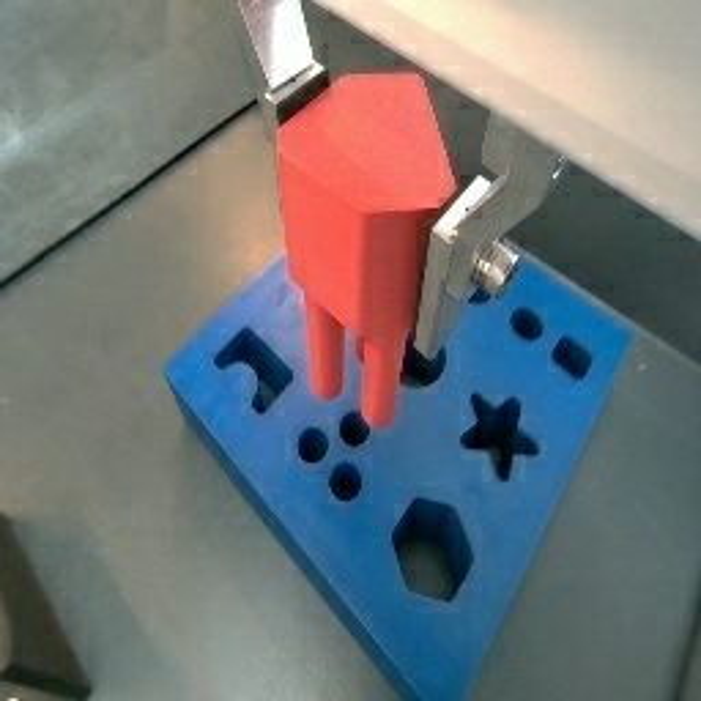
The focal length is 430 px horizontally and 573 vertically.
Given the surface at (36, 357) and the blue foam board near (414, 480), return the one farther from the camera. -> Between the surface at (36, 357) and the blue foam board near (414, 480), the one lying at greater depth is the surface at (36, 357).
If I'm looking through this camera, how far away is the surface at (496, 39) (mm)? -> From the viewpoint of this photo, the surface at (496, 39) is 71 millimeters away.
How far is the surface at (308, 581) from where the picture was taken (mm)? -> Looking through the camera, the surface at (308, 581) is about 266 millimeters away.
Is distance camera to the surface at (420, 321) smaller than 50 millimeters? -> no
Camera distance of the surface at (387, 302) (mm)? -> Relative to the camera, the surface at (387, 302) sits at a depth of 127 millimeters.
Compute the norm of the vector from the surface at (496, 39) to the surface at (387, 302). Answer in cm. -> The surface at (496, 39) and the surface at (387, 302) sit about 6.4 centimeters from each other.
